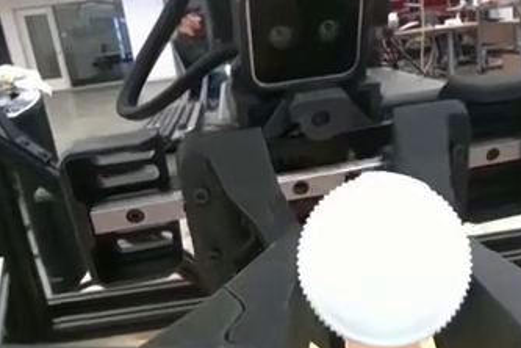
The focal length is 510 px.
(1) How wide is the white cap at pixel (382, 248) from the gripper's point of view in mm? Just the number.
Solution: 27
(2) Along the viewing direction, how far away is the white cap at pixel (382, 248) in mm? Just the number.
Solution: 76
